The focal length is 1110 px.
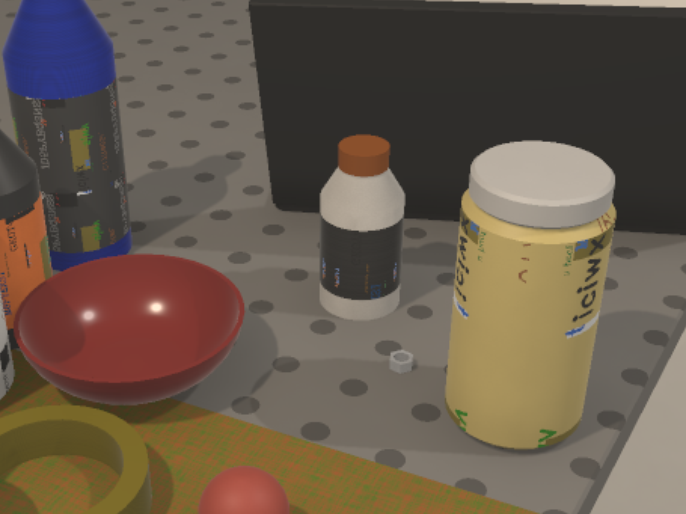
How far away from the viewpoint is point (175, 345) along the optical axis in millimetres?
654

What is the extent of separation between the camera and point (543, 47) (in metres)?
0.660

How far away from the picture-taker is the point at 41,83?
664mm

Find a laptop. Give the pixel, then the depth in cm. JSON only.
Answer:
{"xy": [517, 85], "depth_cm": 68.7}

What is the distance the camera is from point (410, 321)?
689 millimetres

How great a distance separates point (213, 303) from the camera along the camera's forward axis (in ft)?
2.165

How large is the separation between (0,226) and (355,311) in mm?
219

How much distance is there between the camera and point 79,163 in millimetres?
694

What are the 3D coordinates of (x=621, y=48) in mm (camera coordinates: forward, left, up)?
(656, -159, 119)

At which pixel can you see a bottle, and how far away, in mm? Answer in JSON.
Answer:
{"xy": [68, 110], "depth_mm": 674}

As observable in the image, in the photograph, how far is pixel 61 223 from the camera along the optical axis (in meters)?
0.713

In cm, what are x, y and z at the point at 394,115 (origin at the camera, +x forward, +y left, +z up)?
(71.8, -3.2, 9.1)

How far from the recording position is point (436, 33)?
65.9 centimetres
